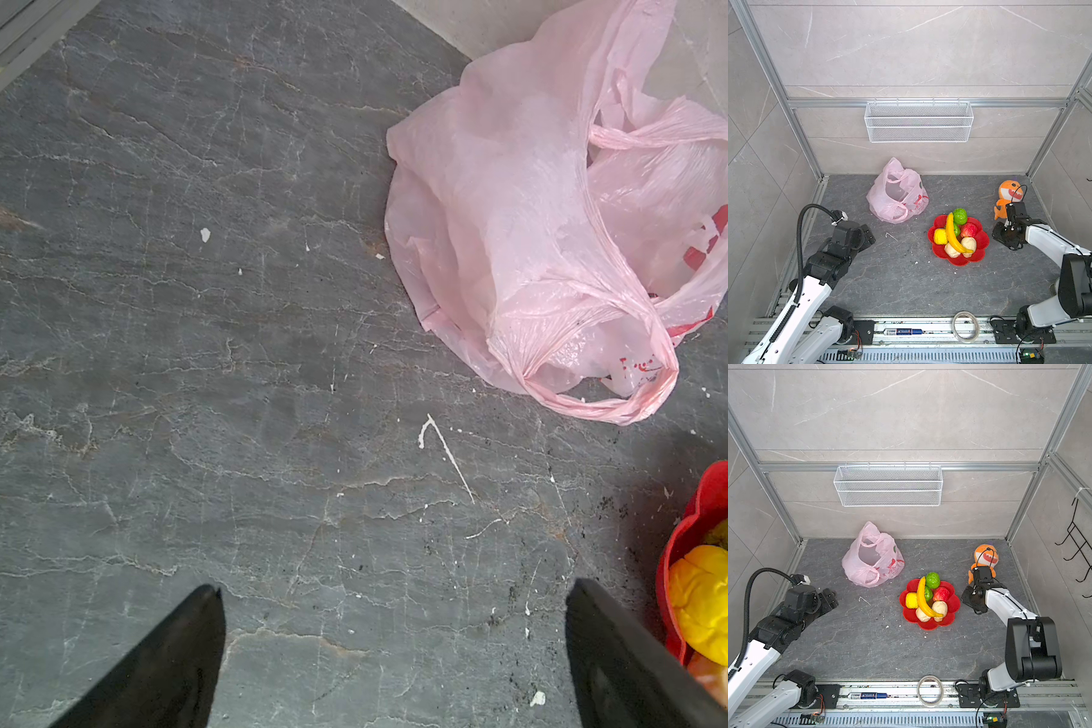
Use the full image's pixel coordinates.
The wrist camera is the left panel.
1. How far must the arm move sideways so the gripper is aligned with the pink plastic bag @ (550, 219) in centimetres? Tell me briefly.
About 9.3 centimeters to the right, I think.
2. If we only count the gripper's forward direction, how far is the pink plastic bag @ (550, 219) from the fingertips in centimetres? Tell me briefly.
Something like 20.0 centimeters.
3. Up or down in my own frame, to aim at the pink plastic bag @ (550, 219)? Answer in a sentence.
The gripper should go up.
